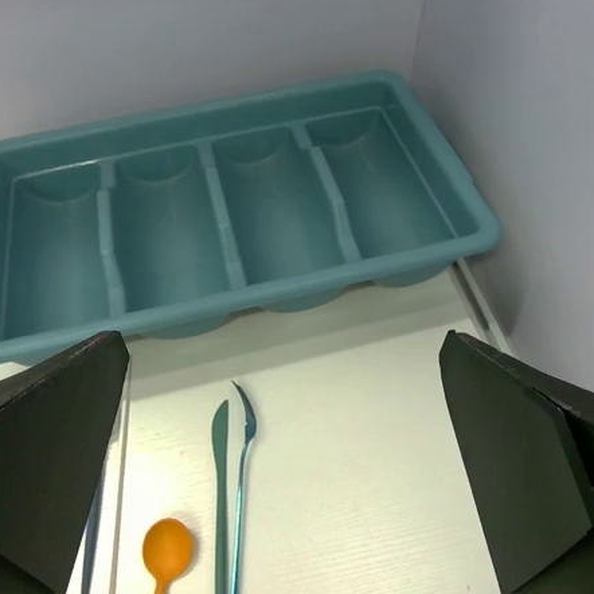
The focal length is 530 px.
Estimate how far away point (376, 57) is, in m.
0.690
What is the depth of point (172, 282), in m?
0.578
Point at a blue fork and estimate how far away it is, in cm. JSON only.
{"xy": [246, 402], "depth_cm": 50.1}
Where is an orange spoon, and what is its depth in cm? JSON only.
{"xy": [168, 543], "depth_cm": 42.7}
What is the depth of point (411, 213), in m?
0.586
